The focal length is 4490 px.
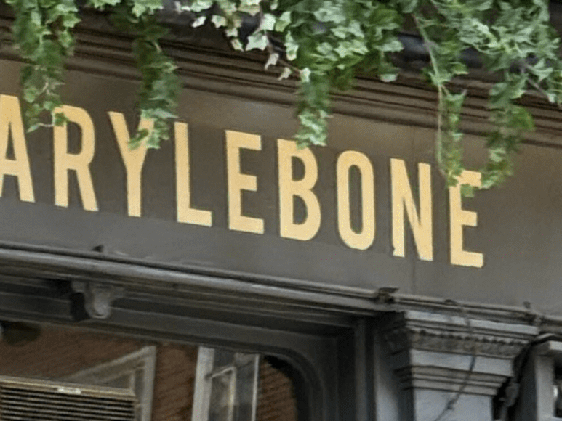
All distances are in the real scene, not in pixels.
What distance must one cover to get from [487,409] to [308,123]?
1702 mm

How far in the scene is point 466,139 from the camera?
15875mm

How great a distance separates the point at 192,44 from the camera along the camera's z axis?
15.1 metres

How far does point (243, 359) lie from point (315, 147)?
777 millimetres

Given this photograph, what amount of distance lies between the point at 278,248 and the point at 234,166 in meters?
0.32

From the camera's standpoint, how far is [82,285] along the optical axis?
48.2 feet

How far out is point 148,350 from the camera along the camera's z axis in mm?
15275

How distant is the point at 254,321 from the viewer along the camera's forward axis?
50.5ft

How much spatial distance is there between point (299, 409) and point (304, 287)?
2.19ft

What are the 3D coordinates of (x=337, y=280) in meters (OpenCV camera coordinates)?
(0.19, 0.24, 15.32)

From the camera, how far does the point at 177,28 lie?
14900mm

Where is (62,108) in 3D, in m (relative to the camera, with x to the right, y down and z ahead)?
(-0.72, -0.34, 14.73)

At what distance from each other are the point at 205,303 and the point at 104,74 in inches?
34.0

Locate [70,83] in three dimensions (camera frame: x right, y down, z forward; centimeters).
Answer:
(-70, -42, 1481)

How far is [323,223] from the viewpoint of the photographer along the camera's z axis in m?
15.4

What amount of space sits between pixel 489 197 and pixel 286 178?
3.07 ft

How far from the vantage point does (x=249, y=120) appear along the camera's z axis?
15331 millimetres

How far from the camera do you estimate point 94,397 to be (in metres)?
15.0
